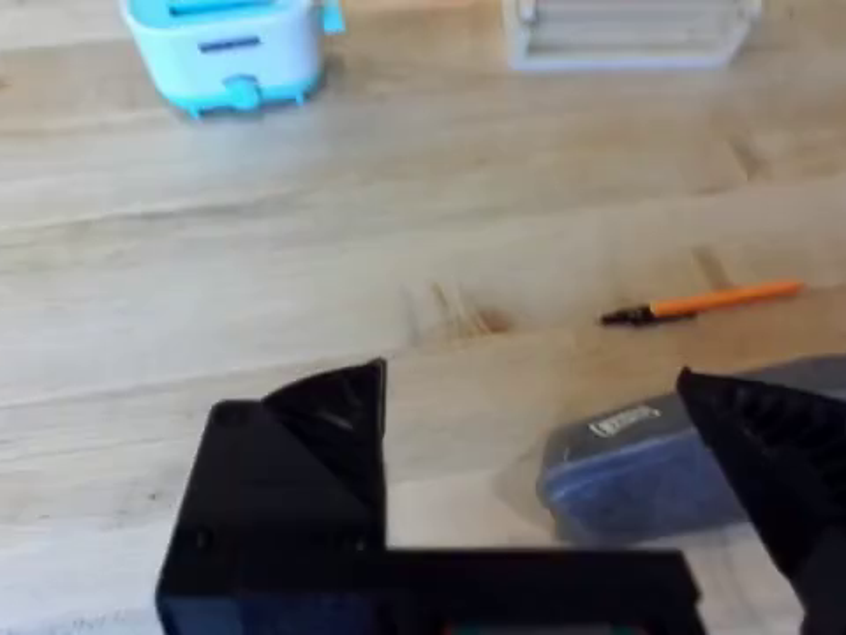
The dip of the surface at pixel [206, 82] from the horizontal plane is 85 degrees.
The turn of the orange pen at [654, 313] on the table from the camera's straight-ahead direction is 77 degrees.
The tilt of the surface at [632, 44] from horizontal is 18 degrees.
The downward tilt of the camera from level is 64 degrees.
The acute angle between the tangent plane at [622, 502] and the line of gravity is 30 degrees.
